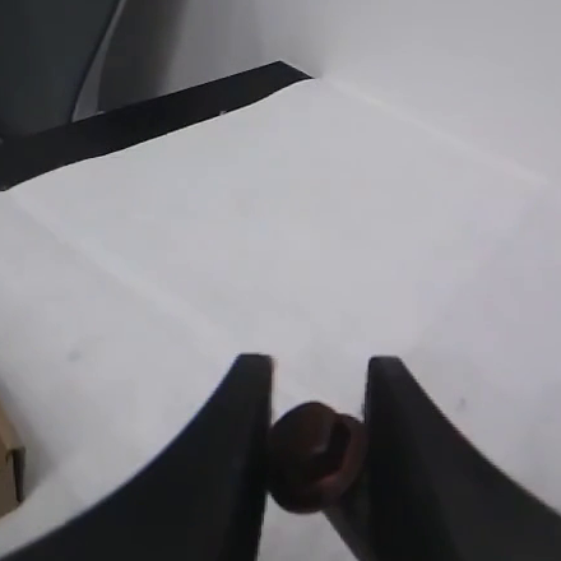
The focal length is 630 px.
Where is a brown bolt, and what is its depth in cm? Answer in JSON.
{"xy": [316, 445], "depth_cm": 11.4}
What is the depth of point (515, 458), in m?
0.341
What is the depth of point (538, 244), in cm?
51.1
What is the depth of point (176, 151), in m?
0.525
